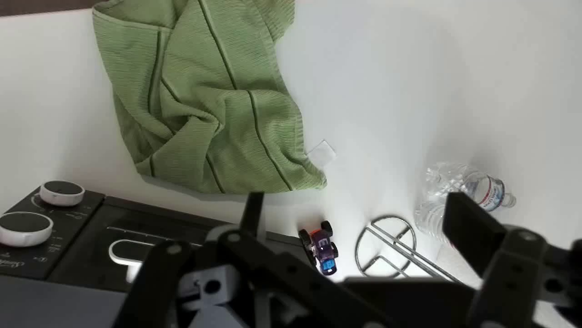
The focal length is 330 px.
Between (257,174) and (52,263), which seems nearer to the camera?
(52,263)

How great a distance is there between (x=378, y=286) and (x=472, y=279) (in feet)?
2.39

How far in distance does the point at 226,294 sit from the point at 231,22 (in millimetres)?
407

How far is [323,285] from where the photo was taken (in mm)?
85

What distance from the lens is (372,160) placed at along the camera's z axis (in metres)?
0.58

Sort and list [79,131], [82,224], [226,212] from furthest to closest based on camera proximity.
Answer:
[226,212] → [79,131] → [82,224]

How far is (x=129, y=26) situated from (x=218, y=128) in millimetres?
160

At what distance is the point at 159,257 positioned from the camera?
10.3 centimetres

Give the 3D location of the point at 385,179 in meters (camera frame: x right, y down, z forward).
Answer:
(0.166, 0.024, 0.595)

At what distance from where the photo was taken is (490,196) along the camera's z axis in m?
0.58

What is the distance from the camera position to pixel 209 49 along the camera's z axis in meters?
0.44

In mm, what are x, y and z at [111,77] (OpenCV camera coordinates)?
(-221, -109, 409)

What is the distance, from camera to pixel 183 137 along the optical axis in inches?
16.80

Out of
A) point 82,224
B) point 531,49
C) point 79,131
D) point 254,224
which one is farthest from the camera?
point 531,49

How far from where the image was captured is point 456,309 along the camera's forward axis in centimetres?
8.5

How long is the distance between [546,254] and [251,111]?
0.41 m

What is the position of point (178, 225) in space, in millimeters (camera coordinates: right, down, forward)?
(-150, 78, 440)

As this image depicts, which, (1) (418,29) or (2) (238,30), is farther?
(1) (418,29)

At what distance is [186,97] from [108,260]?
0.22 meters

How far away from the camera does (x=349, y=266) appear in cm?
60.6

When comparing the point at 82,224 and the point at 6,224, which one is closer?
the point at 6,224

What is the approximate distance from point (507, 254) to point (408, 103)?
518mm

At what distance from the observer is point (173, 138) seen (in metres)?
0.42
